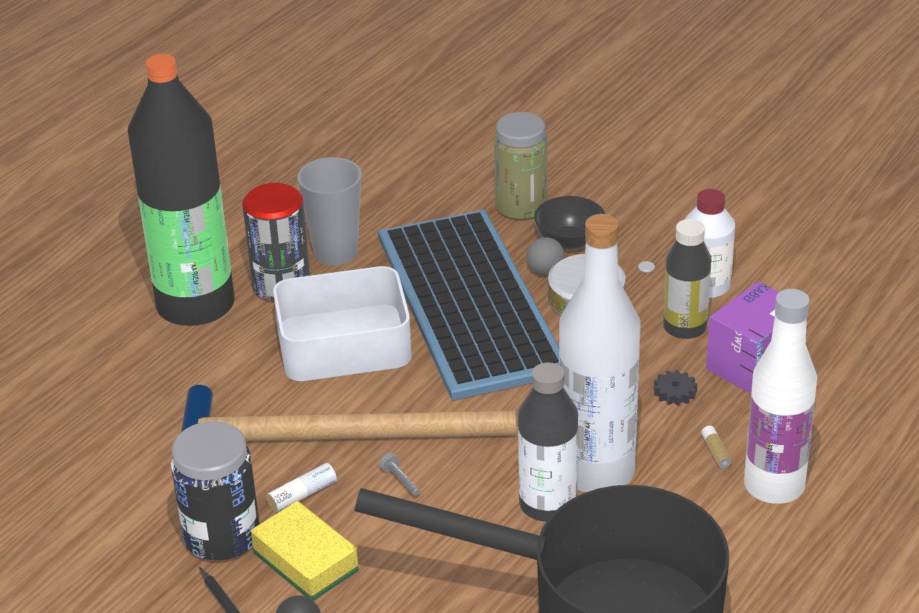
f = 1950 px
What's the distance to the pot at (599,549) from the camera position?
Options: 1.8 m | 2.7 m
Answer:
1.8 m
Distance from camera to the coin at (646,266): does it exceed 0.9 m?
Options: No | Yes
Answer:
Yes
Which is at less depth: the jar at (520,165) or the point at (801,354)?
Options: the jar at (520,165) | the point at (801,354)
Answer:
the point at (801,354)
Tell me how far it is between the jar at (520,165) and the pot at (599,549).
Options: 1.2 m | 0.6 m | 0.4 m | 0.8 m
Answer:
0.6 m
